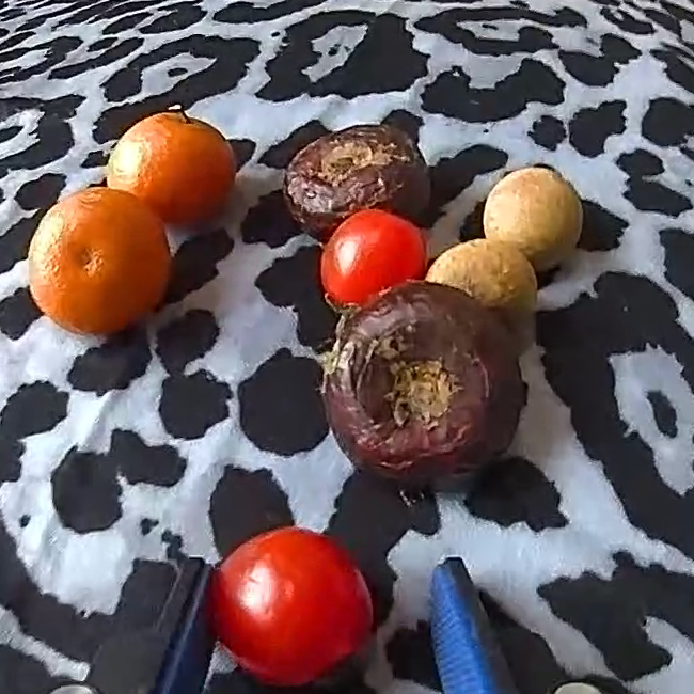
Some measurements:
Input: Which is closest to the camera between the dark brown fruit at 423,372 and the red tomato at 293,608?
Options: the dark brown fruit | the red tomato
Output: the red tomato
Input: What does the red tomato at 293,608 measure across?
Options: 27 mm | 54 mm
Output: 27 mm
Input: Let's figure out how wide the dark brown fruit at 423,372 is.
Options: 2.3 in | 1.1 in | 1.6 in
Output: 1.6 in
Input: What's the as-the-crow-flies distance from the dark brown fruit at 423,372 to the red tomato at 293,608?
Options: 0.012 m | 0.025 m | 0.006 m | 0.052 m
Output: 0.052 m
